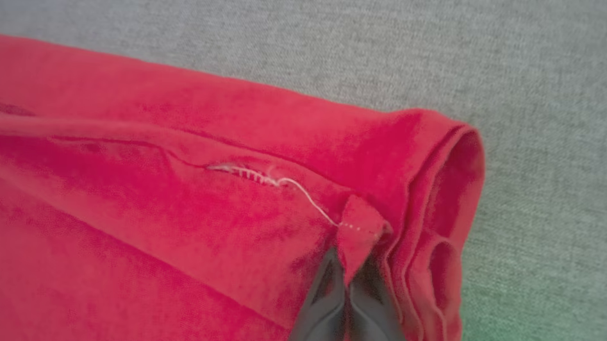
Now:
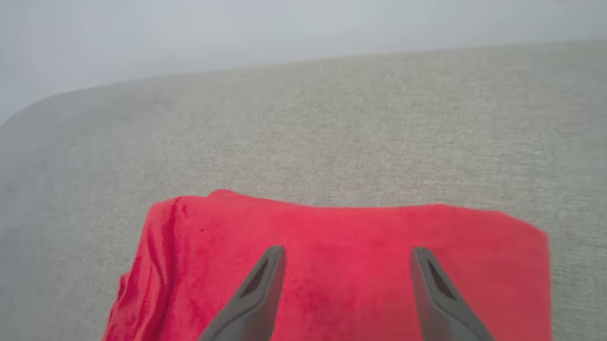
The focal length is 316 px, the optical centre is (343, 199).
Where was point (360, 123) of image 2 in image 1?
out of view
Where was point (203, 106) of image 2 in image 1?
out of view
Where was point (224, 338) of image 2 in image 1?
on the gripper
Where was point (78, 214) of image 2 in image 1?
out of view
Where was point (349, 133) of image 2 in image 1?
out of view
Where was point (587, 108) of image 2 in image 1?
out of view
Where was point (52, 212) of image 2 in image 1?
out of view
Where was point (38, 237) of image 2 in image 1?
out of view
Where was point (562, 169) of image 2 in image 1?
[551, 10]
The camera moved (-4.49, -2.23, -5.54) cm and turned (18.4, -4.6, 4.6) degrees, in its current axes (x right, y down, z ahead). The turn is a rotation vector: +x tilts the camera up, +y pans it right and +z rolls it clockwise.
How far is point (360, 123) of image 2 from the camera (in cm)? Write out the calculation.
Match in image 1: out of view, so can't triangulate
Depth ≈ 25.5 cm
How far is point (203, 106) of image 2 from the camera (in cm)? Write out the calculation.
Match in image 1: out of view, so can't triangulate
Depth ≈ 33.6 cm
